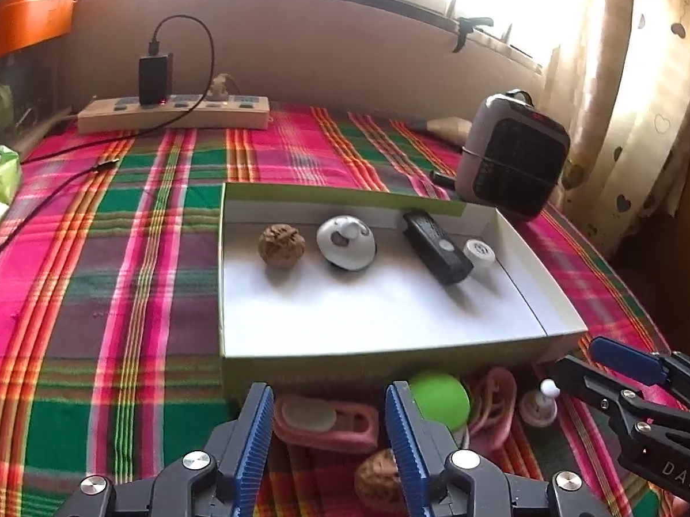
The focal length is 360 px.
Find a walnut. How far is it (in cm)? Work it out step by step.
Pixel: (281, 246)
Edge pixels: (257, 246), (305, 246)
Span in pixels = 305 - 257 = 48 px
True span ≈ 3.0 cm
Depth = focal length × true span / span in pixels = 360 × 3.0 / 48 = 22.5 cm
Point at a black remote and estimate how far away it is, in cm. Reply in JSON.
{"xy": [435, 247], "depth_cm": 24.7}
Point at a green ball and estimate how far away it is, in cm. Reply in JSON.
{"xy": [438, 400], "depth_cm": 15.1}
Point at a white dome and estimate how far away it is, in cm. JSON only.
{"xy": [346, 242], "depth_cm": 23.5}
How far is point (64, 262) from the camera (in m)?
0.194
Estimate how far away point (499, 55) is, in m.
0.512
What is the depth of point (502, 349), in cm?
17.9
